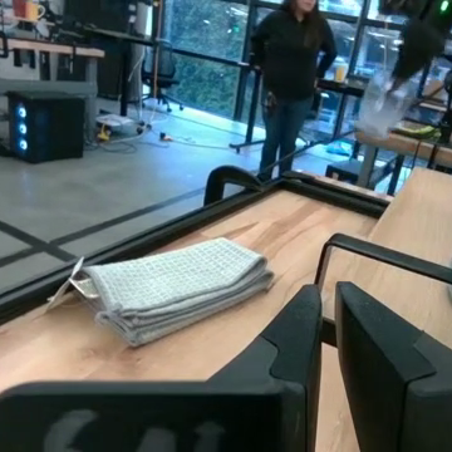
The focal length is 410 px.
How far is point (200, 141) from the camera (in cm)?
463.8
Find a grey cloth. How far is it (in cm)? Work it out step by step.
Pixel: (162, 290)
Opposite edges: (96, 310), (270, 271)
Size in the image = sqrt((270 - 96)^2 + (310 - 271)^2) = 178 px
Actual size ≈ 17.9 cm
Depth = focal length * actual size / size in the image = 410 * 17.9 / 178 = 41.2 cm
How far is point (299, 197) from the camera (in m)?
0.803
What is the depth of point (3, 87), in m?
2.954
